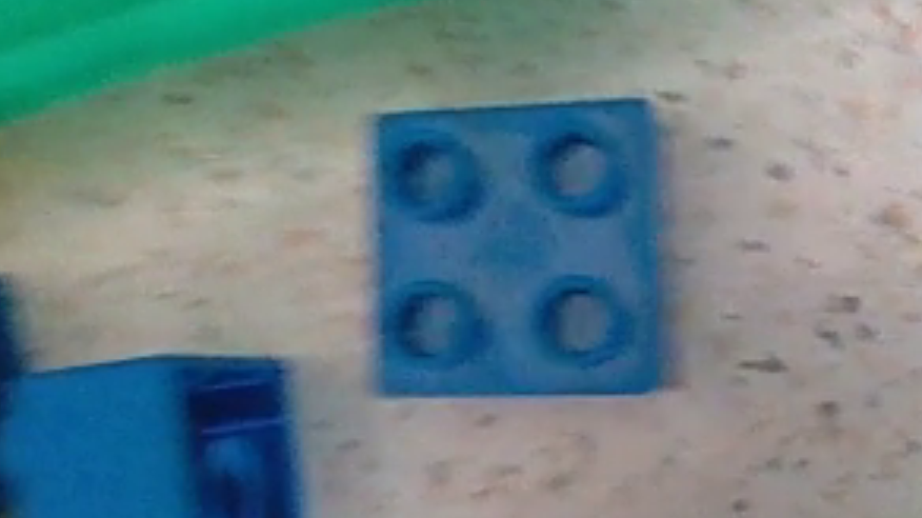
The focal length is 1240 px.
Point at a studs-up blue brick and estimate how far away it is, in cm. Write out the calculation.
Pixel: (516, 210)
Edges: (515, 105), (522, 392)
Size in pixels = √((522 − 515)² + (392 − 105)²) = 287 px
Actual size ≈ 3.1 cm
Depth = focal length × actual size ÷ size in pixels = 1240 × 3.1 ÷ 287 = 13.4 cm
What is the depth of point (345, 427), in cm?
15.7
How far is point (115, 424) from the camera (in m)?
0.130
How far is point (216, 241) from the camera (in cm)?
16.2
